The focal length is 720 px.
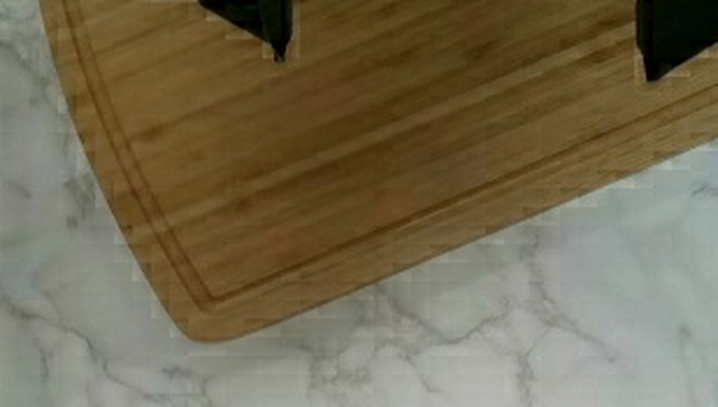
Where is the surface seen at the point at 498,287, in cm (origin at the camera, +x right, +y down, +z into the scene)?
(7.6, 4.6, 39.7)

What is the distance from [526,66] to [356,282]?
0.15 metres

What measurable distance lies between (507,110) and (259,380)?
202 mm

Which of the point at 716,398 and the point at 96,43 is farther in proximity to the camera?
the point at 96,43

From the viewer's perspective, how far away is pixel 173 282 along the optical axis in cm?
38.4

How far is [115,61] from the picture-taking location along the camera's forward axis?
413 millimetres

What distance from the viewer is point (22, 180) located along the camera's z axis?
0.42 metres

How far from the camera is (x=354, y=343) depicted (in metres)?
0.39

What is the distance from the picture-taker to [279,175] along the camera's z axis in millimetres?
395

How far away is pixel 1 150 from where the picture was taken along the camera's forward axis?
0.42 m

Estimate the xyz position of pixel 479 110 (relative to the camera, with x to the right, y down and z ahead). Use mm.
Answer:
(67, -52, 401)

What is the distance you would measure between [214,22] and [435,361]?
9.06 inches

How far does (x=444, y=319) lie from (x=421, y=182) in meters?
0.08

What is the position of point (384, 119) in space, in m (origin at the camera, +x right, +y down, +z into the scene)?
(0.014, -0.047, 0.401)

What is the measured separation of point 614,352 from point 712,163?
0.12 metres

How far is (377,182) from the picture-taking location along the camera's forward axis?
1.292 feet

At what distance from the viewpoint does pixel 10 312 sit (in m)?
0.40

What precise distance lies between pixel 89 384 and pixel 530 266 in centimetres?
25.3

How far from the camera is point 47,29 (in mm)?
420
